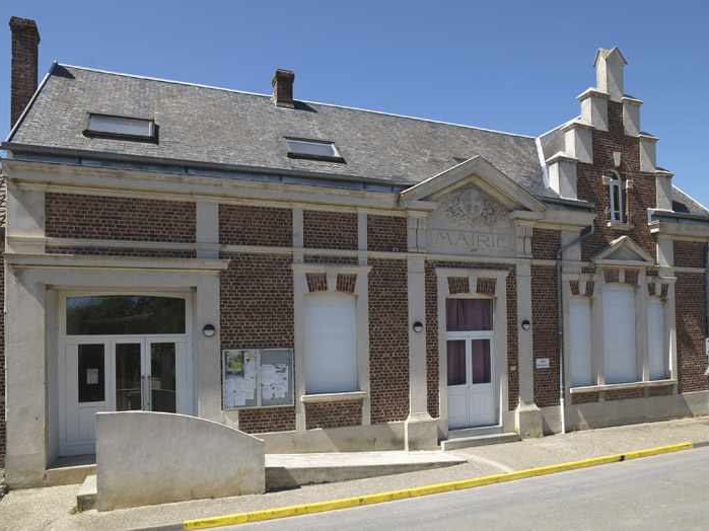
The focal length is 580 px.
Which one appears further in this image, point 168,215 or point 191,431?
point 168,215

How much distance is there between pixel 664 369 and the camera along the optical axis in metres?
15.1

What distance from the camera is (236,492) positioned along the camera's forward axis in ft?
29.3

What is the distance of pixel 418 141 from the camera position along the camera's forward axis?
14.4m

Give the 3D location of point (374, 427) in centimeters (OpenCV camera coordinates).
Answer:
(40, 319, 1153)

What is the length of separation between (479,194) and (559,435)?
5.76 m

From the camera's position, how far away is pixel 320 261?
37.5 ft

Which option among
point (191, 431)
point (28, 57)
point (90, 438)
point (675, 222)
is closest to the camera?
point (191, 431)

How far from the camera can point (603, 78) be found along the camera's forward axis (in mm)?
15282

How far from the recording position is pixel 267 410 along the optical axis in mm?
10741

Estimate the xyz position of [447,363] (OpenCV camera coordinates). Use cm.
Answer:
(202, 212, 1262)

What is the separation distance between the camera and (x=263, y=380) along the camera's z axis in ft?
35.4

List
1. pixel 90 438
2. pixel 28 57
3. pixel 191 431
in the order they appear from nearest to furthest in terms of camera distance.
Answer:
pixel 191 431
pixel 90 438
pixel 28 57

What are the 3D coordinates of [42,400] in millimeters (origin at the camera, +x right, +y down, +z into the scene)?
(-5001, 2169, 9471)

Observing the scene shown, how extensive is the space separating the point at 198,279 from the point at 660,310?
11878 millimetres

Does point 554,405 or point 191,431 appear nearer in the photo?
point 191,431

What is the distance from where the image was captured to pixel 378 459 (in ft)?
34.5

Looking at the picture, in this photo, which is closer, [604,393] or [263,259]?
[263,259]

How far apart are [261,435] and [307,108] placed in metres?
7.77

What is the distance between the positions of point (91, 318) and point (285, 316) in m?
3.39

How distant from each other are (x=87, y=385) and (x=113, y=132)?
14.9 ft

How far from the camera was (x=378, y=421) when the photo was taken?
38.0ft

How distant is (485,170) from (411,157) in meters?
1.81
